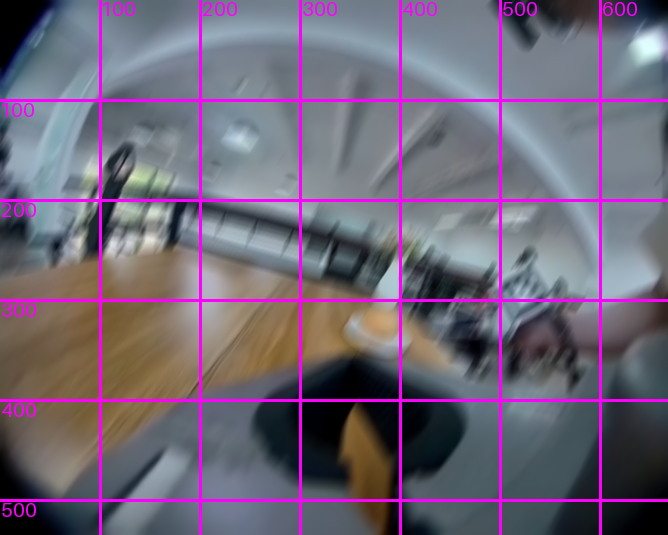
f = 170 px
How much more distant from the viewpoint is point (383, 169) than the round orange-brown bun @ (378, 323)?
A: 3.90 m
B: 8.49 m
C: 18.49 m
A
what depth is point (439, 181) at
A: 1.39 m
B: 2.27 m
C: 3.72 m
C
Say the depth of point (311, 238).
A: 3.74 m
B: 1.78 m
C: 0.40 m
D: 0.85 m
D
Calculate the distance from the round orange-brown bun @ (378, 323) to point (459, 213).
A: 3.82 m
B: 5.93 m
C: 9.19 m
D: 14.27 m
B
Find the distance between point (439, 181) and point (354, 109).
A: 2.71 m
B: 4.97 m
A
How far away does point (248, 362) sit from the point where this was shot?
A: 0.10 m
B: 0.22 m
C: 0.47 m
B
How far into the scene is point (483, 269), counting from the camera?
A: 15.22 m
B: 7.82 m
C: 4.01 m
C
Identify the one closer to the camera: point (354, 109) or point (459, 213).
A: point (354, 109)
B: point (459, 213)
A
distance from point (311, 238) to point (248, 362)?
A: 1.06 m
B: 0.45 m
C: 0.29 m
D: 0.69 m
D
